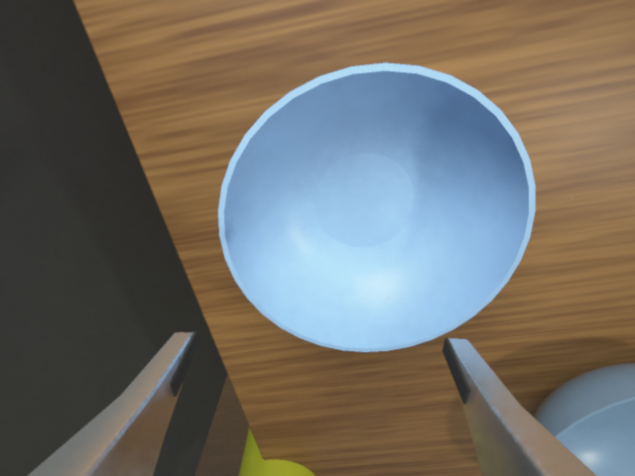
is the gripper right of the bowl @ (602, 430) nope
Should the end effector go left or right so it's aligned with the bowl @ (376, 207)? right
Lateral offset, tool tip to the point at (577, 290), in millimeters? right 194 millimeters
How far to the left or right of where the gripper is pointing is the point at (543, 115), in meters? right 0.13 meters
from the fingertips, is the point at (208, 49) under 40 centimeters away yep
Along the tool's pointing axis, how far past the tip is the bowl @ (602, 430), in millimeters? 119 millimeters
